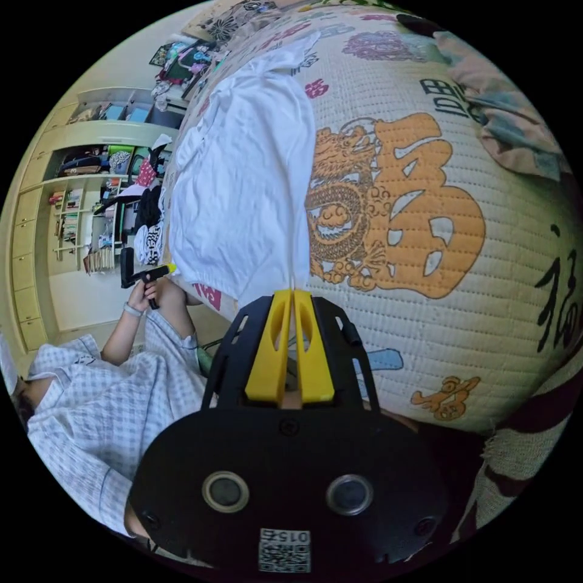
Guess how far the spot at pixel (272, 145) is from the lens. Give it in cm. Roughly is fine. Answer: 17 centimeters
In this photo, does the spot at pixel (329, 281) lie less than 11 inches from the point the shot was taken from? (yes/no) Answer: Yes
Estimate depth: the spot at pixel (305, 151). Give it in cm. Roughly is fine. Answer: 15 centimeters
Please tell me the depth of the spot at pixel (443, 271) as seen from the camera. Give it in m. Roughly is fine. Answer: 0.09 meters
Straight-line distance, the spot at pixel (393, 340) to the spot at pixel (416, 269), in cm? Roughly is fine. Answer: 6 centimeters
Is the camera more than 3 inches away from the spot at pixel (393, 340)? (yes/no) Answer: Yes
